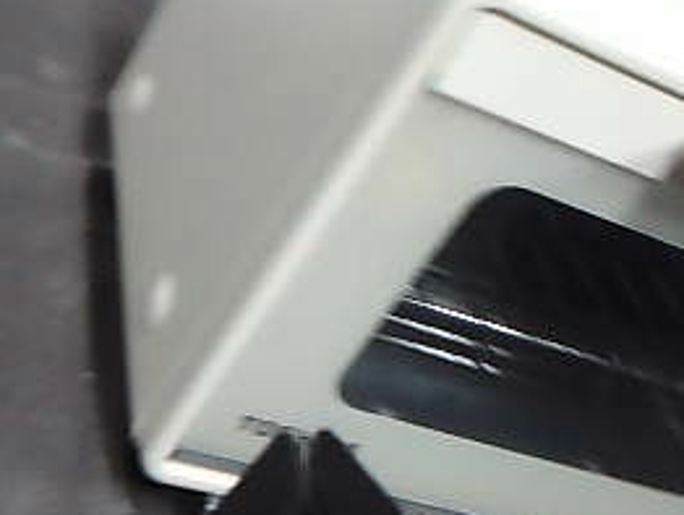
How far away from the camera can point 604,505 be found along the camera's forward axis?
41.4cm

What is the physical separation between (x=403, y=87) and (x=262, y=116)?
0.251ft

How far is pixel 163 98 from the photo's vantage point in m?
0.440

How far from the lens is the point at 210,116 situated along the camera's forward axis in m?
0.390

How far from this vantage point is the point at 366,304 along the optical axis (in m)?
0.328

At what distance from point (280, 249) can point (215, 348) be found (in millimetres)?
40

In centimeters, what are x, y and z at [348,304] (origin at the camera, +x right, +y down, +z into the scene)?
(0.2, 1.3, 32.6)

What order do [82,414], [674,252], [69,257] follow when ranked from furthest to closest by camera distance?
[69,257] → [82,414] → [674,252]

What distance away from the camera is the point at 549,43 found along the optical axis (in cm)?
27.9

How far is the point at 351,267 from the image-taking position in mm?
318

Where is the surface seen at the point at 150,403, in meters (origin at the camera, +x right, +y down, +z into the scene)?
(-0.059, 0.045, 0.365)

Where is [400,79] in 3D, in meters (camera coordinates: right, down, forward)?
(0.014, -0.043, 0.287)

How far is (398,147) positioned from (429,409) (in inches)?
3.98

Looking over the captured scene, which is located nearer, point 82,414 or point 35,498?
point 35,498

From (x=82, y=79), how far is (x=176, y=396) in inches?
10.44

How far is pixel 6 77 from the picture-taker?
53.6 centimetres

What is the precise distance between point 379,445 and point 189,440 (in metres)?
0.059

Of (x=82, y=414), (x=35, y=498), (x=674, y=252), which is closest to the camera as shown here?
(x=674, y=252)

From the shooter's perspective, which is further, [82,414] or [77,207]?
[77,207]

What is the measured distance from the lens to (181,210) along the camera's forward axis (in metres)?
0.390

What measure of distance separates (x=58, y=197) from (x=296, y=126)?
0.189m

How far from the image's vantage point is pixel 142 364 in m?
0.380

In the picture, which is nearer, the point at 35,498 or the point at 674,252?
the point at 674,252
